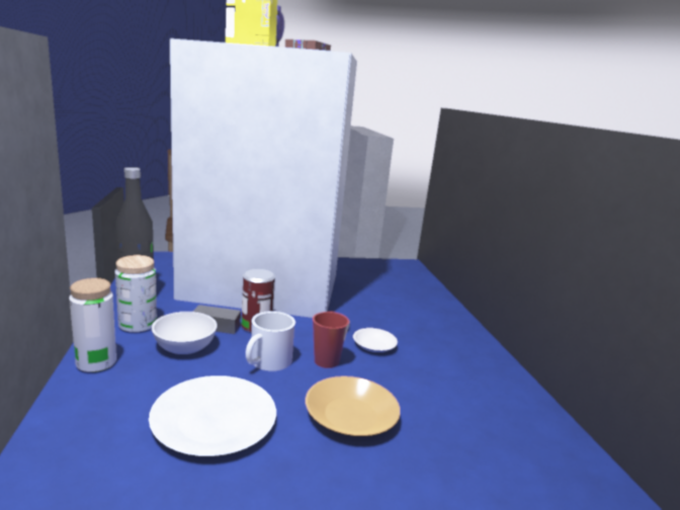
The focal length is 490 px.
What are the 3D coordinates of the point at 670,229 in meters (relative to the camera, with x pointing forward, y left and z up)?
(0.674, -0.438, 0.034)

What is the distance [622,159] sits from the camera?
75.8 cm

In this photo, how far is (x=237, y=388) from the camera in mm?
799

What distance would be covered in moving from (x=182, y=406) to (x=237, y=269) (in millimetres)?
388

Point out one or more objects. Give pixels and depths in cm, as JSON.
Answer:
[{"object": "jar", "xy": [93, 325], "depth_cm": 78.2}, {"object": "block", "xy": [223, 318], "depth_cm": 98.1}, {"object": "bowl", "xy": [374, 340], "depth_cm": 102.2}, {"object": "mug", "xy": [271, 342], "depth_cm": 86.1}]

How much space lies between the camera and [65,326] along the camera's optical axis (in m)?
1.373

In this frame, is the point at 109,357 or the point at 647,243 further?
the point at 109,357

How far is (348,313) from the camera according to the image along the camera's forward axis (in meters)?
1.143

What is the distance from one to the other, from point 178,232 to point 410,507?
72.7cm

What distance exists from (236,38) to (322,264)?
0.507m

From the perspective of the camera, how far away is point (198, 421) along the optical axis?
723 mm

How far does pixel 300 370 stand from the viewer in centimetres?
89.1

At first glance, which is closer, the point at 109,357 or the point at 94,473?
the point at 94,473

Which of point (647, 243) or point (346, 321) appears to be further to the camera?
point (346, 321)

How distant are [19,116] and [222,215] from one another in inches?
20.06

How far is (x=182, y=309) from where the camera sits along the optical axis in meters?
1.073

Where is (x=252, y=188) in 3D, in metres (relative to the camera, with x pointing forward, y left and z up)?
(1.018, 0.186, 0.140)

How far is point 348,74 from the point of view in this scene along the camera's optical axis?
0.937m
